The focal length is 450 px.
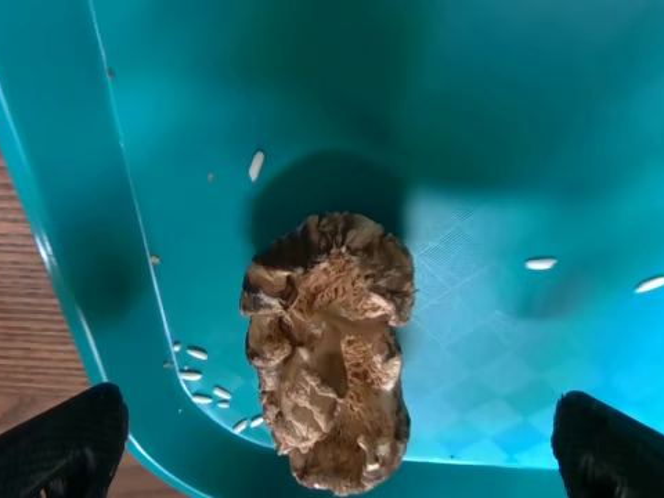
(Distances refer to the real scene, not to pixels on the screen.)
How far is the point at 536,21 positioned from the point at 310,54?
0.041m

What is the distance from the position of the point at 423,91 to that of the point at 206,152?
0.047 m

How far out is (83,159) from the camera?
0.094 m

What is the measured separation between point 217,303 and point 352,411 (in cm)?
4.4

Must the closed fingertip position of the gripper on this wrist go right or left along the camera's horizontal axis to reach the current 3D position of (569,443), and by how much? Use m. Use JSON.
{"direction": "right", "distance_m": 0.047}

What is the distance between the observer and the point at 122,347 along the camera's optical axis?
0.114 metres

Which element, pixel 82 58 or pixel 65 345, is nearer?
pixel 82 58

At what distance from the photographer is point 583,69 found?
0.081 metres

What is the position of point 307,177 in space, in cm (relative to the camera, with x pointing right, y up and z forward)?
(-0.5, 1.5, 9.7)

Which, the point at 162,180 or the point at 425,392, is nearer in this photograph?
the point at 162,180

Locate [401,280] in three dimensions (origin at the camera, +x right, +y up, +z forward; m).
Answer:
(0.014, -0.006, 0.089)

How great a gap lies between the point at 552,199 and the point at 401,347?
0.052 meters

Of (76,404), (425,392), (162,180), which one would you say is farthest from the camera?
(425,392)

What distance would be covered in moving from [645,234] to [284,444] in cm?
9.2

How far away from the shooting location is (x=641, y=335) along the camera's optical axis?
0.108m

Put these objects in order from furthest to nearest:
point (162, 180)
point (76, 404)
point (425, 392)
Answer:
point (425, 392) > point (162, 180) > point (76, 404)

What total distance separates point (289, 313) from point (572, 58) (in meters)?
0.073

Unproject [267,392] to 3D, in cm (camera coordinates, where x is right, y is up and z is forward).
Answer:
(-1.5, -3.4, 10.7)

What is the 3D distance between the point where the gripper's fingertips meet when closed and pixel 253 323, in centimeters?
2.6

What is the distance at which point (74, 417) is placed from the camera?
7.9 cm

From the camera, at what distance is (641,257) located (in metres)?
0.098

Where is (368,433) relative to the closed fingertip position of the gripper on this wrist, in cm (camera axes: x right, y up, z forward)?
(0.7, -0.7, 0.5)

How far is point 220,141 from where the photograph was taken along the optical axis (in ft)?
0.313

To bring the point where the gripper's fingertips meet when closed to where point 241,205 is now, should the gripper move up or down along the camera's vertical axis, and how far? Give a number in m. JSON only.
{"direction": "up", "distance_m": 0.044}

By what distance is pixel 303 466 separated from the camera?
10.9 centimetres

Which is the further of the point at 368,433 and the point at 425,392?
the point at 425,392

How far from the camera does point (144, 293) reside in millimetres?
115
